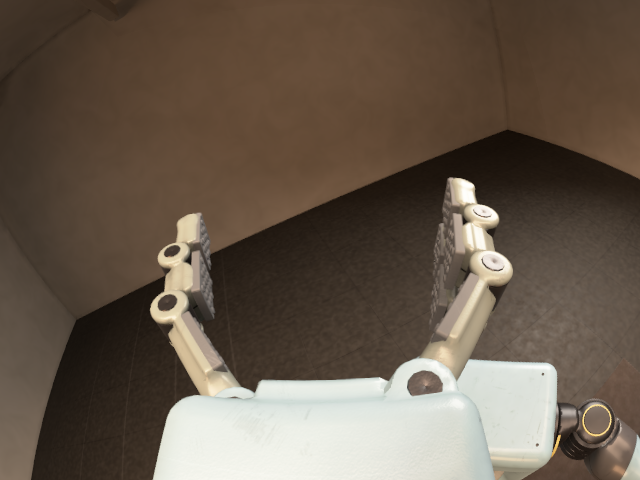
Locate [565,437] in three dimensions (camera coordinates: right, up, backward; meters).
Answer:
(0.433, -0.348, -0.320)

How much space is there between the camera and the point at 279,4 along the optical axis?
2.647 m

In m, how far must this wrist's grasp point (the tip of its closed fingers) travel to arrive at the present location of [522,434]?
0.507

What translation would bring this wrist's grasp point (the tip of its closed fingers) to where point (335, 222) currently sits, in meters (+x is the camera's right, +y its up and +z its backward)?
(0.182, 0.197, -3.393)

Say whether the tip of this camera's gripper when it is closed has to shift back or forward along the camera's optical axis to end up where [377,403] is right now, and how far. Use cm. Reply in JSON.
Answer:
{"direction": "back", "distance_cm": 9.4}

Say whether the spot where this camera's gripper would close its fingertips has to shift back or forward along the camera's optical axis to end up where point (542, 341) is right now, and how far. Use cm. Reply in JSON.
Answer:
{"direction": "forward", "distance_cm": 140.6}

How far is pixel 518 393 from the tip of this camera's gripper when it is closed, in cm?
51.6

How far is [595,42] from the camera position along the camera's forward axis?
2035 mm

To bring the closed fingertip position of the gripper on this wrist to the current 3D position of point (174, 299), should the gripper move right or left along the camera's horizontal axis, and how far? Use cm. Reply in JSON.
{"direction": "left", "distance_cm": 5.1}

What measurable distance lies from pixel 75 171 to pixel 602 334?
208.69 inches

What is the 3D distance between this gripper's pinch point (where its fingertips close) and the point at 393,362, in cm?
197.9

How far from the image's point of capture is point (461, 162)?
388.1 cm

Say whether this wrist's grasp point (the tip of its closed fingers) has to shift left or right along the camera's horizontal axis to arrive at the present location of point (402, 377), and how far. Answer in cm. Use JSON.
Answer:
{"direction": "right", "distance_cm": 1.6}

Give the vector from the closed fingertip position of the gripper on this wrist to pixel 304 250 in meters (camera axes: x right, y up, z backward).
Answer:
(-0.169, -0.123, -3.111)

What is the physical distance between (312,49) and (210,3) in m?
1.315

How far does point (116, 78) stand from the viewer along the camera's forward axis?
8.038 ft

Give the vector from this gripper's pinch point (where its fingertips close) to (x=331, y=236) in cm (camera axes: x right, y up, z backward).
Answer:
(12.6, 3.0, -317.8)

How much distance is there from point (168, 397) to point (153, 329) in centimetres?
102.8

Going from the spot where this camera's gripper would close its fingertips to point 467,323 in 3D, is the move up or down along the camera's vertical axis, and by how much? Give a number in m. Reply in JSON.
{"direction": "down", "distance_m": 0.030}

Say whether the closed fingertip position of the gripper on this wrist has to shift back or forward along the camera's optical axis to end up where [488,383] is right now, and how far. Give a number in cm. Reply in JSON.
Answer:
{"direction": "forward", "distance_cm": 29.9}
